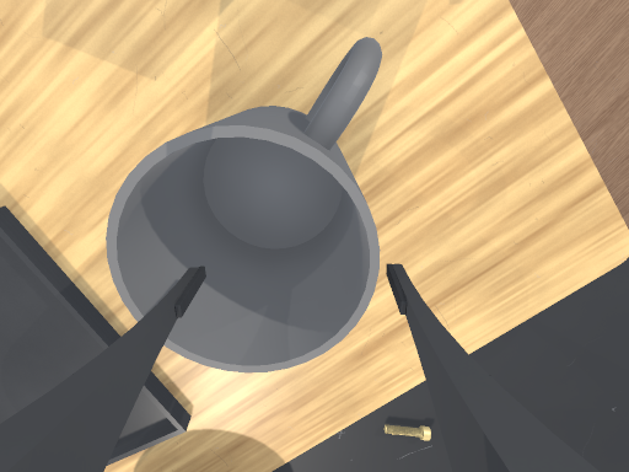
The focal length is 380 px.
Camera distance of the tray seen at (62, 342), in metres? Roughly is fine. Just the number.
0.24
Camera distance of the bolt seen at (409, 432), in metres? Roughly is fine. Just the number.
0.27
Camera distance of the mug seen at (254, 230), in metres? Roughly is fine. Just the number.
0.21
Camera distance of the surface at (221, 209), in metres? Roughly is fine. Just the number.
0.21
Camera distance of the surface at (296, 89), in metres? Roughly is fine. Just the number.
0.19
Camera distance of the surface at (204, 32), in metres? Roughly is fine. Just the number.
0.18
